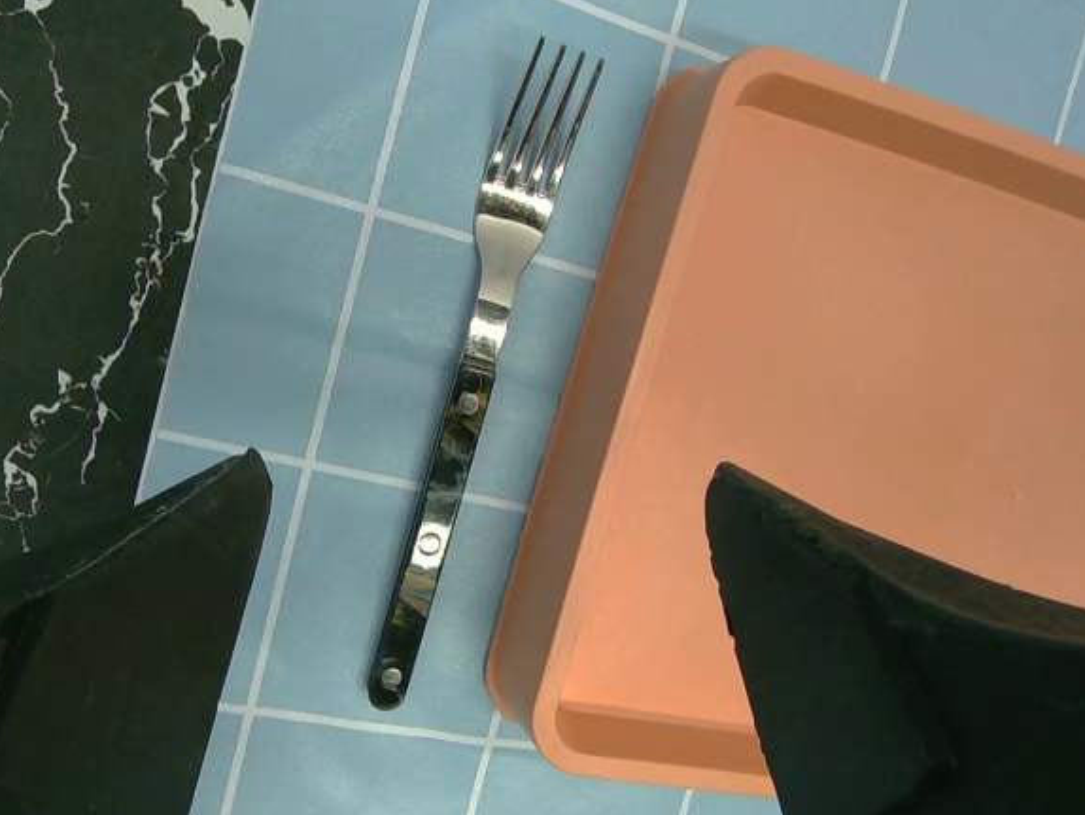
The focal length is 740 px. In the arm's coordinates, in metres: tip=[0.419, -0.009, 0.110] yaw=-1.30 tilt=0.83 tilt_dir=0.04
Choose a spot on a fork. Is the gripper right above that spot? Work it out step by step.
Fork: pixel (518, 188)
Spot straight below the gripper: (420, 422)
Gap right in the picture ~ 0.031 m
Gap up in the picture ~ 0.074 m
Picture right, in the arm's axes = (cos(yaw), sin(yaw)) = (cos(-1.30), sin(-1.30)) = (0.267, -0.964)
Picture up, in the arm's axes = (-sin(yaw), cos(yaw)) = (0.964, 0.267)
Move = gap right * picture right + gap up * picture up = 0.031 * (0.267, -0.964) + 0.074 * (0.964, 0.267) = (0.080, -0.010) m
Target = tip + move = (0.419, -0.009) + (0.080, -0.010) = (0.499, -0.019) m
Distance to move = sqrt(0.080**2 + (-0.010)**2) = 0.081 m
Lined up (within 0.02 m)? 0.081 >= 0.02, so no
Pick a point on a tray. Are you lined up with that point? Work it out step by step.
Tray: pixel (851, 303)
Spot straight below the gripper: (420, 422)
Gap right in the picture ~ 0.146 m
Gap up in the picture ~ 0.038 m
Picture right, in the arm's axes = (cos(yaw), sin(yaw)) = (cos(-1.30), sin(-1.30)) = (0.267, -0.964)
Picture up, in the arm's axes = (-sin(yaw), cos(yaw)) = (0.964, 0.267)
Move = gap right * picture right + gap up * picture up = 0.146 * (0.267, -0.964) + 0.038 * (0.964, 0.267) = (0.076, -0.131) m
Target = tip + move = (0.419, -0.009) + (0.076, -0.131) = (0.495, -0.140) m
Distance to move = sqrt(0.076**2 + (-0.131)**2) = 0.151 m
Lined up (within 0.02 m)? 0.151 >= 0.02, so no
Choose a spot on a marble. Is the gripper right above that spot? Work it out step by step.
Marble: pixel (74, 55)
Spot straight below the gripper: (420, 422)
Gap right in the picture ~ -0.098 m
Gap up in the picture ~ 0.107 m
Picture right, in the arm's axes = (cos(yaw), sin(yaw)) = (cos(-1.30), sin(-1.30)) = (0.267, -0.964)
Picture up, in the arm's axes = (-sin(yaw), cos(yaw)) = (0.964, 0.267)
Move = gap right * picture right + gap up * picture up = -0.098 * (0.267, -0.964) + 0.107 * (0.964, 0.267) = (0.077, 0.123) m
Target = tip + move = (0.419, -0.009) + (0.077, 0.123) = (0.496, 0.114) m
Distance to move = sqrt(0.077**2 + 0.123**2) = 0.145 m
Lined up (within 0.02 m)? 0.145 >= 0.02, so no
